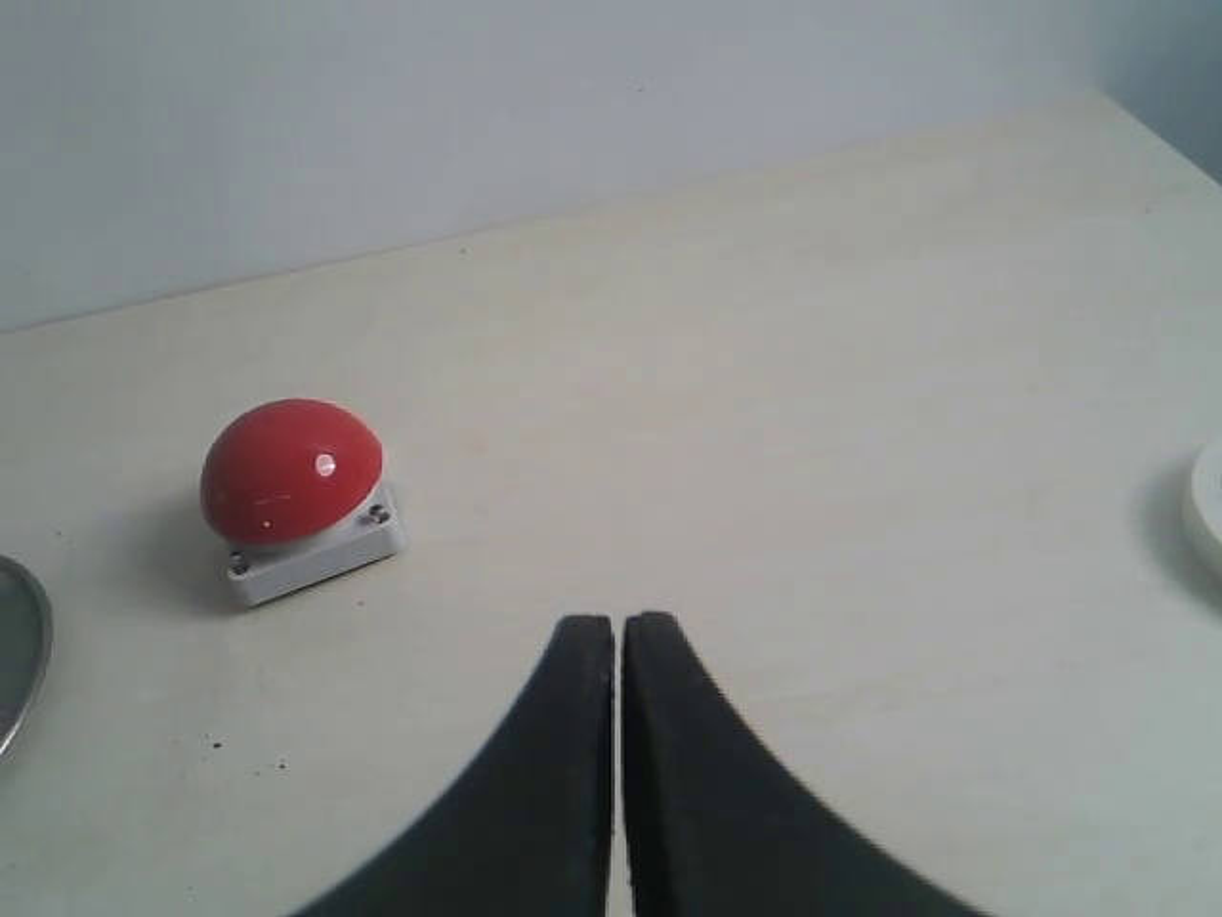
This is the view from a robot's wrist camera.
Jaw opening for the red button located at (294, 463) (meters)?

0.082 meters

